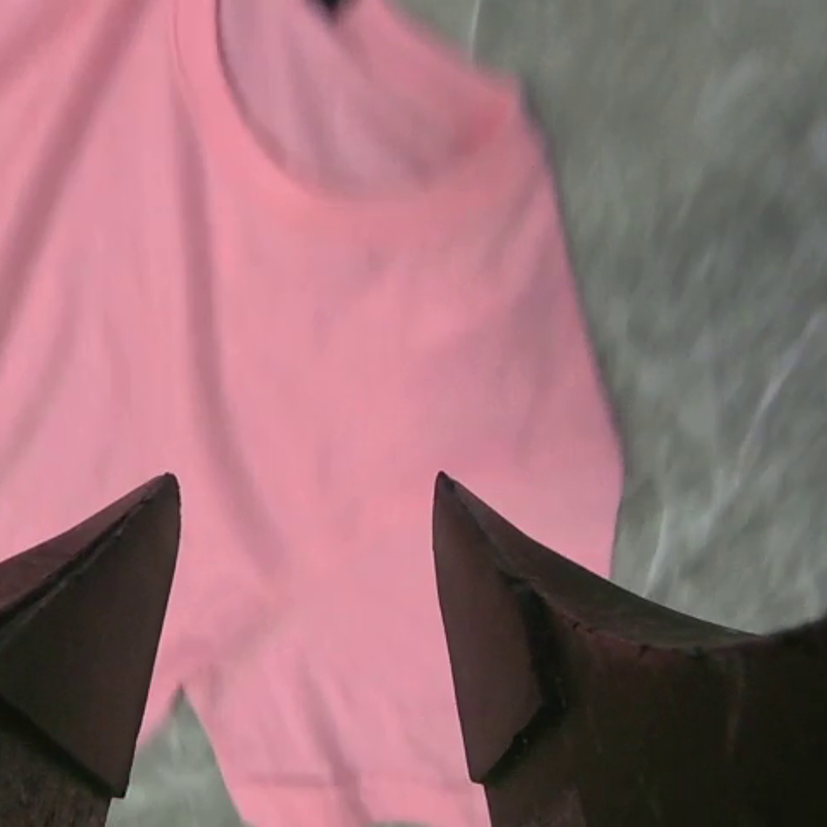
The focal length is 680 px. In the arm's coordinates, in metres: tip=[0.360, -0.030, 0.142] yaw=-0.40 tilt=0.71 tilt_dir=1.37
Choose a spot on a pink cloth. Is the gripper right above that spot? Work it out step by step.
Pink cloth: pixel (93, 245)
Where the gripper would land: (371, 398)
Offset right in the image: about -0.117 m
Offset up in the image: about 0.062 m
Image right, in the arm's axes = (cos(yaw), sin(yaw)) = (cos(-0.40), sin(-0.40)) = (0.921, -0.389)
Image up, in the arm's axes = (-sin(yaw), cos(yaw)) = (0.389, 0.921)
Move = offset right * image right + offset up * image up = -0.117 * (0.921, -0.389) + 0.062 * (0.389, 0.921) = (-0.084, 0.103) m
Target = tip + move = (0.360, -0.030) + (-0.084, 0.103) = (0.276, 0.073) m
Distance to move = sqrt((-0.084)^2 + 0.103^2) = 0.133 m
Lined up (within 0.02 m)? 0.133 >= 0.02, so no
